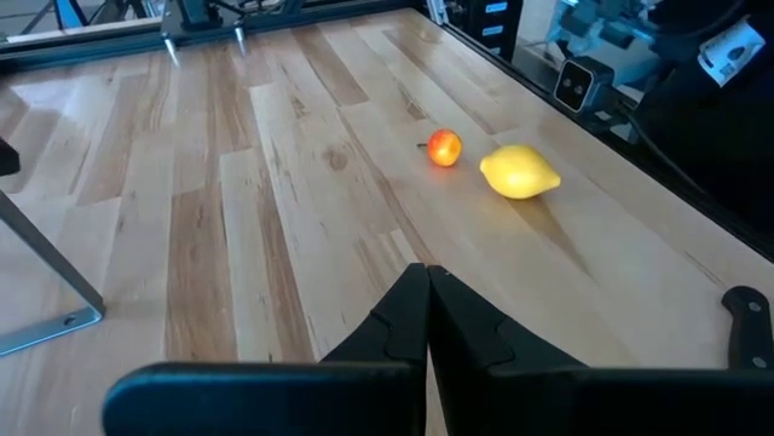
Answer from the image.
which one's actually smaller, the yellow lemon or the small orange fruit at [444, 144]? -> small orange fruit
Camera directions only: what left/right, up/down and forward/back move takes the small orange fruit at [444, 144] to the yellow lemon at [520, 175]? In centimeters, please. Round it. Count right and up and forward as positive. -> [5, -3, -5]
